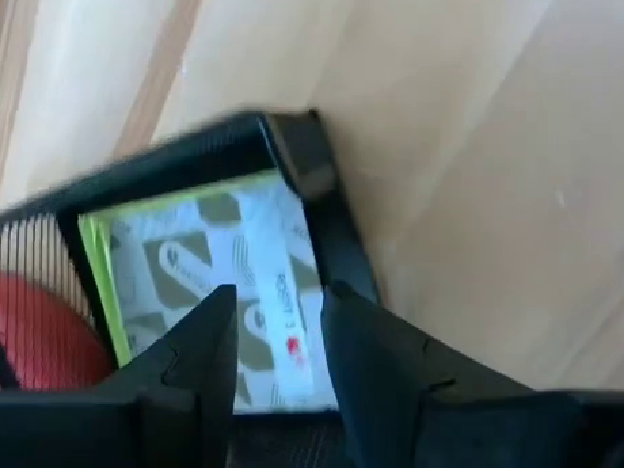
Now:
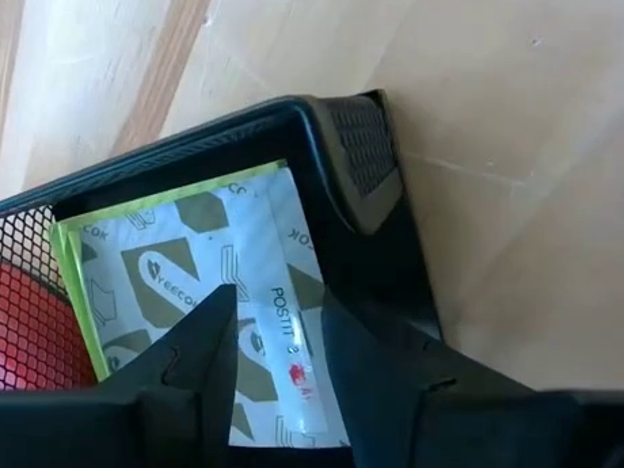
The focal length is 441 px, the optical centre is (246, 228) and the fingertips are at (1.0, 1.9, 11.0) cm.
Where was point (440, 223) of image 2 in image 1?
[368, 213]
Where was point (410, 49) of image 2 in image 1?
[336, 79]
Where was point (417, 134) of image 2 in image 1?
[346, 145]
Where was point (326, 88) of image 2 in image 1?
[276, 106]
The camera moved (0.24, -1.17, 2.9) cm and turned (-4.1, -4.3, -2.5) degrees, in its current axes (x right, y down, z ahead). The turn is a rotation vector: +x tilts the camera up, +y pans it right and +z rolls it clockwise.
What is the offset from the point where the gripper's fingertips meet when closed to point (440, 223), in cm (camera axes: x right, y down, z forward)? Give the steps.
Same point in image 1: (368, 213)
Lens distortion: small
Without the rotation = (368, 213) rotated by (4.1, 4.3, 2.5) degrees = (406, 187)
Disparity in y = 187 - 223 = -36 px
Pixels from centre = 187 - 228 = -41 px
Depth = (focal length × move down - pixels from centre × move ahead) / disparity = (441 × (-1.17) - (-41) × 2.9) / (-36) = (-515.97 - (-118.9)) / (-36) = -397.07 / (-36) = 11.0 cm
Right of the camera = (x - centre x) × depth / focal length = (440 - 246) × 11.0 / 441 = 4.8 cm
Down from the camera = (y - centre y) × depth / focal length = (223 - 228) × 11.0 / 441 = -0.1 cm
Offset = (right, down, depth) - fingertips = (4.8, -0.1, 11.0) - (1.0, 1.9, 11.0) = (3.8, -2.0, 0.0) cm
Between the fingers? no
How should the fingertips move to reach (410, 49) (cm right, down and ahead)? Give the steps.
Same point in image 1: (336, 79)
Lens distortion: small
Without the rotation = (336, 79) rotated by (4.1, 4.3, 2.5) degrees = (382, 45)
Disparity in x = 382 - 410 = -28 px
Pixels from centre = 382 - 246 = 136 px
Depth = (focal length × move right - pixels from centre × move ahead) / disparity = (441 × 0.24 - 136 × 2.9) / (-28) = (105.84 - 394.4) / (-28) = -288.56 / (-28) = 10.3 cm
Right of the camera = (x - centre x) × depth / focal length = (410 - 246) × 10.3 / 441 = 3.8 cm
Down from the camera = (y - centre y) × depth / focal length = (49 - 228) × 10.3 / 441 = -4.2 cm
Offset = (right, down, depth) - fingertips = (3.8, -4.2, 10.3) - (1.0, 1.9, 11.0) = (2.8, -6.1, -0.7) cm
Between the fingers? no
